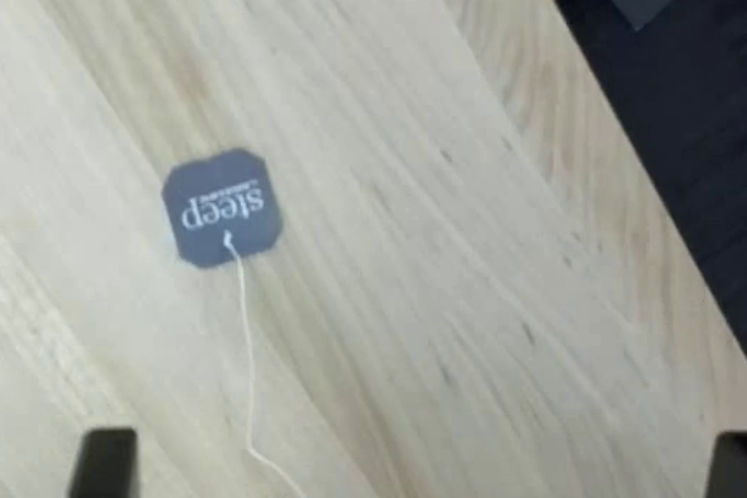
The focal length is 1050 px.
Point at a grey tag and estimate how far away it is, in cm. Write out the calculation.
Pixel: (218, 190)
Edge pixels: (171, 223), (273, 192)
Span in pixels = sqrt((273 - 171)^2 + (223 - 192)^2) = 107 px
True span ≈ 2.8 cm
Depth = focal length * true span / span in pixels = 1050 * 2.8 / 107 = 27.5 cm
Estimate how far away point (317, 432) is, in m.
0.294
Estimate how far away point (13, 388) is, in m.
0.284
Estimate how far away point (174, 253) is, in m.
0.279
